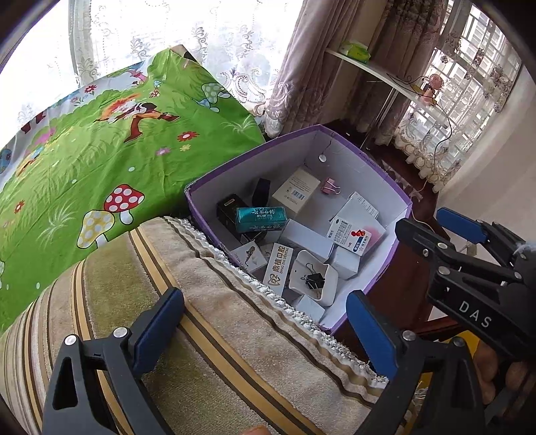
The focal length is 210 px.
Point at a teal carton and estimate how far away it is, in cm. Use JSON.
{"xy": [261, 219], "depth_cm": 28.5}
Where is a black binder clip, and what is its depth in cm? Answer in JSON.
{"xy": [313, 278], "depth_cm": 29.6}
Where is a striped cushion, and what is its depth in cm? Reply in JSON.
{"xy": [208, 351], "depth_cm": 8.5}
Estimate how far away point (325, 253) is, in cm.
30.9
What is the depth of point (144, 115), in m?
0.328
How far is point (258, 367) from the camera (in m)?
0.083
